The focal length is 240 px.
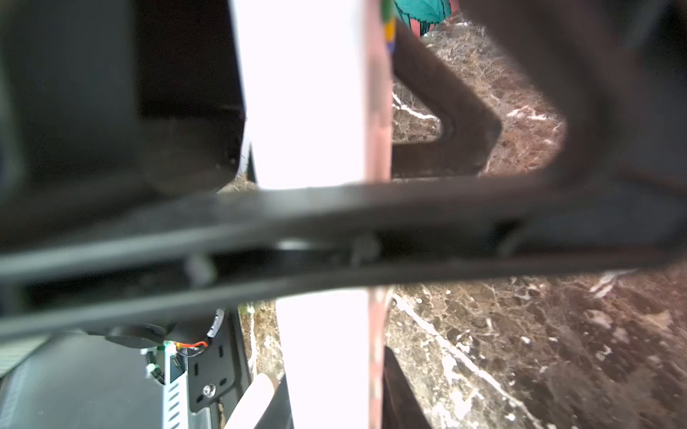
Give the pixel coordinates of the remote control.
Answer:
[305,111]

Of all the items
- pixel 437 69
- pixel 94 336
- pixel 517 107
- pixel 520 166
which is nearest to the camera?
pixel 437 69

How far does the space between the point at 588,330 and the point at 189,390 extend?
438 millimetres

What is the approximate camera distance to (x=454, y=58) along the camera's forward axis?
430 mm

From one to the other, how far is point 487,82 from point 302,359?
0.461 meters

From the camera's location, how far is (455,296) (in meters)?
0.253

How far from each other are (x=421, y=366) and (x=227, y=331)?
9.91 inches

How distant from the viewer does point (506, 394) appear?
0.203 meters

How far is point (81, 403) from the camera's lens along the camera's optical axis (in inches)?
14.86

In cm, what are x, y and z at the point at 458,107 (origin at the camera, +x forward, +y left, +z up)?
(7.1, -3.5, 3.2)

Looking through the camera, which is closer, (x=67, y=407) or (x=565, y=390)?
(x=565, y=390)

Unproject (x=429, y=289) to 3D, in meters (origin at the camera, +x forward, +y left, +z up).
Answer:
(0.266, -0.098, -0.069)

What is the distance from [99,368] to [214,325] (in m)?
0.252

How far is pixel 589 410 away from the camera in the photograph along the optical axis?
182 mm

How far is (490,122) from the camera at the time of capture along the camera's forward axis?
2.85 inches

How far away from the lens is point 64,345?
0.464 m

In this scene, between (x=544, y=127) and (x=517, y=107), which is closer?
(x=544, y=127)

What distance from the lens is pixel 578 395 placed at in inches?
7.39
